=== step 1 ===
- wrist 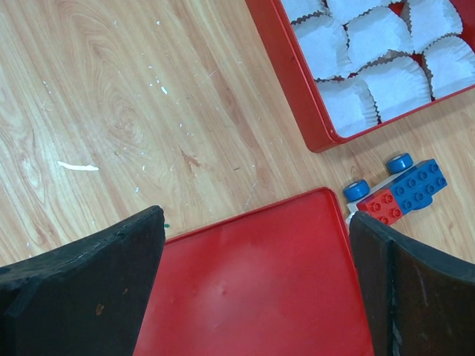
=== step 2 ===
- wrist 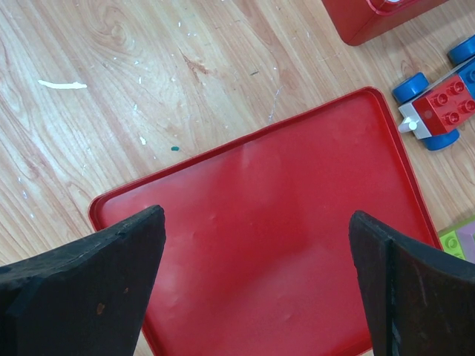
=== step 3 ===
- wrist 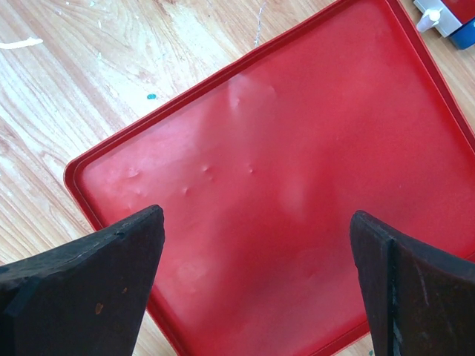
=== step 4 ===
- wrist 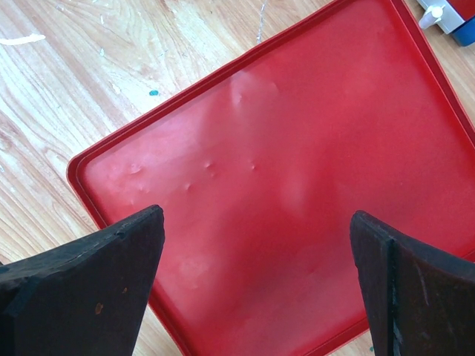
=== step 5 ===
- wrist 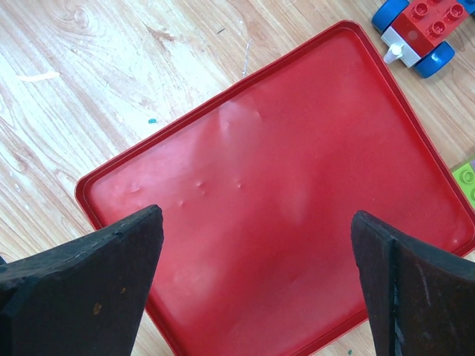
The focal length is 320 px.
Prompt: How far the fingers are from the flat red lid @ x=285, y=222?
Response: 98 mm

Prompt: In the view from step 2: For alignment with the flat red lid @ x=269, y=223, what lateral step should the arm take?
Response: right 6 mm

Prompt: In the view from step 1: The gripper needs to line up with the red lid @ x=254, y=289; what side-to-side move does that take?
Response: left 8 mm

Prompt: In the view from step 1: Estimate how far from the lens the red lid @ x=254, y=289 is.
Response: 317 mm

